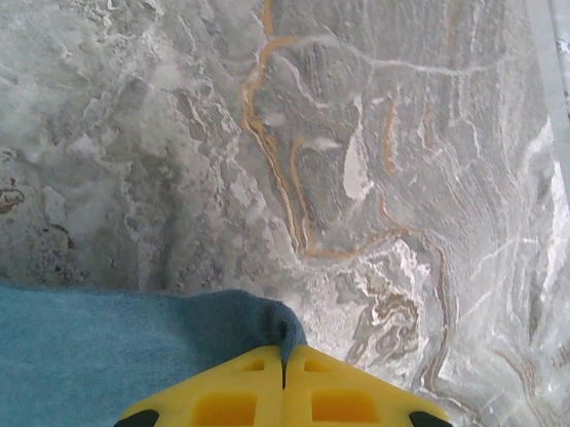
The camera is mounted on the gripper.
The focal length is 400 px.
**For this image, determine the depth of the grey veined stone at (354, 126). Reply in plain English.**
Approximately 6.2 inches.

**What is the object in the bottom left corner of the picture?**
It is a piece of soft-looking fabric.

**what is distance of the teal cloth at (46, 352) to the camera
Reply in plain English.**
Around 5.1 inches.

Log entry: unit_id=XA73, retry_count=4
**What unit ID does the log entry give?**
The unit ID in the log entry is XA73.

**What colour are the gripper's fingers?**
Bright yellow

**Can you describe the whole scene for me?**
A gripper reaches in over a veined, marble-like surface with swirling patterns. Its closed jaws are at a corner of a piece of cloth, which is bunched up at the tips. Nothing else is resting on the part of the surface that can be seen.

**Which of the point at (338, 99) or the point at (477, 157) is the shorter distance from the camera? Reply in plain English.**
The point at (338, 99) is closest.

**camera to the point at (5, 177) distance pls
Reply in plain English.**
Somewhere near 4.4 inches.

